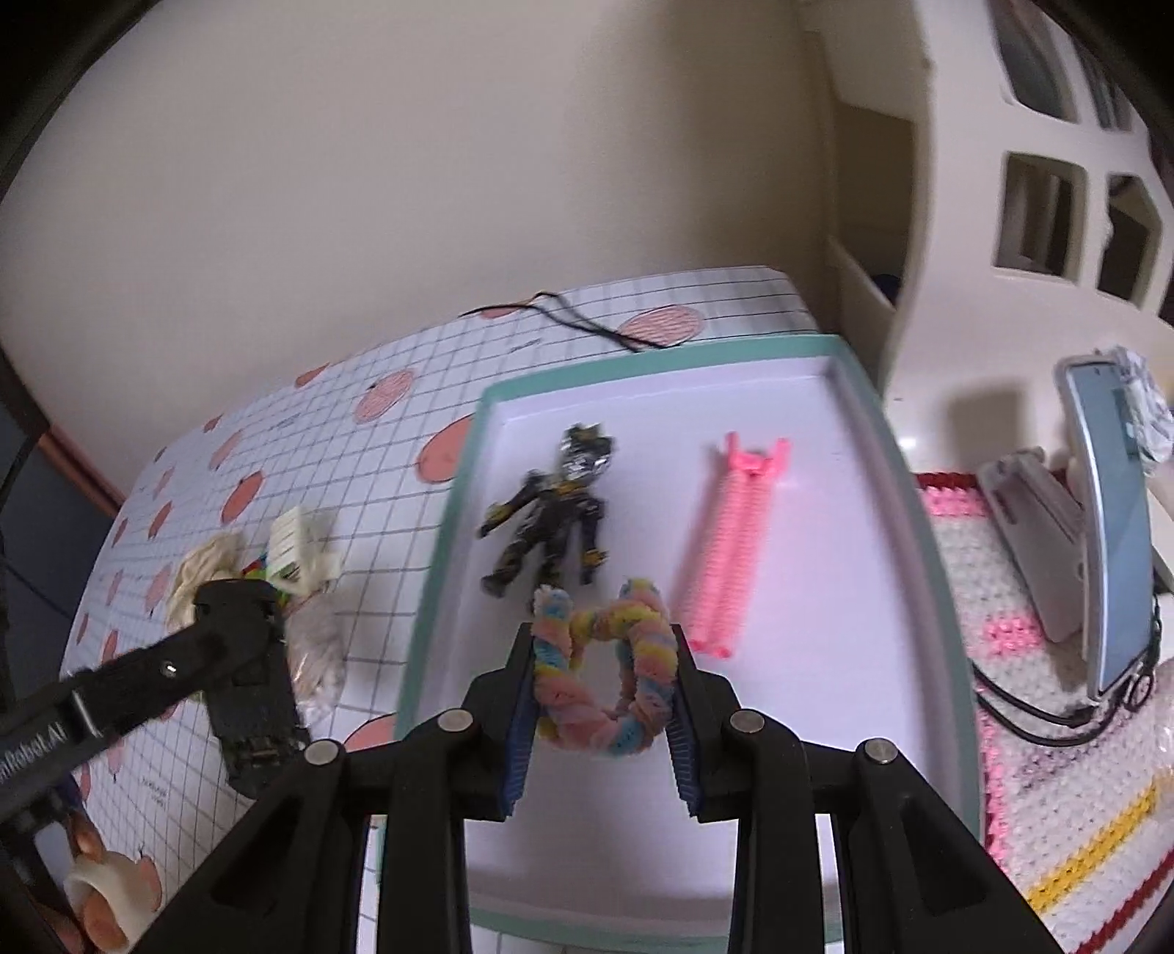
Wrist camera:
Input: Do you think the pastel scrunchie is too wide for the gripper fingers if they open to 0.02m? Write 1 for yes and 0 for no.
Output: 1
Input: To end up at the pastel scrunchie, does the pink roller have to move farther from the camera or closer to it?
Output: Closer.
